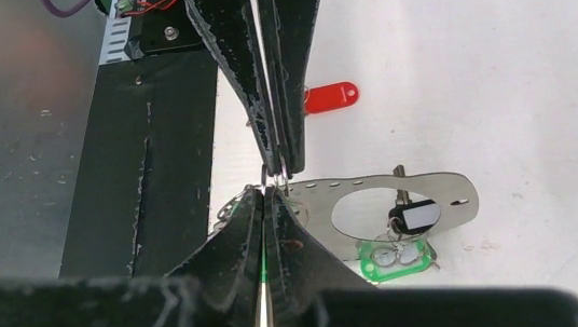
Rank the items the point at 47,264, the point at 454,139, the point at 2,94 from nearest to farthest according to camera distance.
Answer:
the point at 454,139 < the point at 47,264 < the point at 2,94

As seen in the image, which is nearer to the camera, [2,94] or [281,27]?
[281,27]

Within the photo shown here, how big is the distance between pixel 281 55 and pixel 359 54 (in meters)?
0.269

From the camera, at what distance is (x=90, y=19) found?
47.6 centimetres

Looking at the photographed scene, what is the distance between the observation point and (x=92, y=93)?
438mm

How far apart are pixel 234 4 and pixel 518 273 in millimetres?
273

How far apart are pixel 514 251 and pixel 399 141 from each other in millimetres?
109

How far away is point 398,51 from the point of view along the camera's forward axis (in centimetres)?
39.1

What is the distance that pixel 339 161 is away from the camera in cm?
36.5

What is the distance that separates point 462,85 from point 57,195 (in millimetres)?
353

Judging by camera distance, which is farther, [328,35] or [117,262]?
[328,35]

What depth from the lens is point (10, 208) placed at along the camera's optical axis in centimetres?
40.8

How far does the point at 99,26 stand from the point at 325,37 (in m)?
0.239

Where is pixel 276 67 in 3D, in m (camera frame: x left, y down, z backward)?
(0.004, -0.030, -0.145)

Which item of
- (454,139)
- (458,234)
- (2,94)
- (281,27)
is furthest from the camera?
(2,94)

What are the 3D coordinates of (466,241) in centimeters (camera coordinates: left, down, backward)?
(-12.1, 5.3, -32.6)

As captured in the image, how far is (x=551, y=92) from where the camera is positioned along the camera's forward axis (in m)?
0.353

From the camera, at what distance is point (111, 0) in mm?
480

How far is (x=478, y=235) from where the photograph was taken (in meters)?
0.326

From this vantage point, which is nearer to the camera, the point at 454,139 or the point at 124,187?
the point at 454,139

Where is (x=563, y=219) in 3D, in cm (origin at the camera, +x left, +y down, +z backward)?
(-18.3, 3.7, -32.0)

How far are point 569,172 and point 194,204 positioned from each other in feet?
0.904

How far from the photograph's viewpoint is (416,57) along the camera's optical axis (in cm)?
38.5
